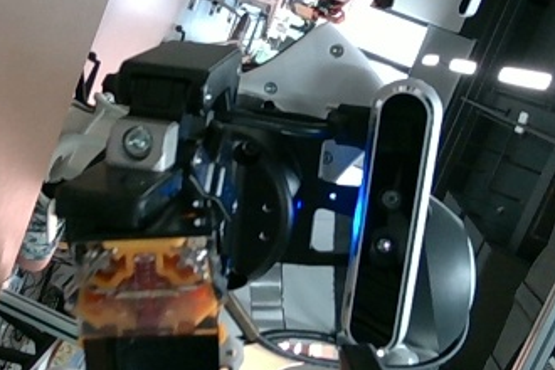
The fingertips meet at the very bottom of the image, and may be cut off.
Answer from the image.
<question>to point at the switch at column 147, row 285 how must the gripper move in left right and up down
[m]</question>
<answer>0.008 m left, then 0.003 m up</answer>
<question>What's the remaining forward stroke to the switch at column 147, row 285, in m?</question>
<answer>0.047 m</answer>
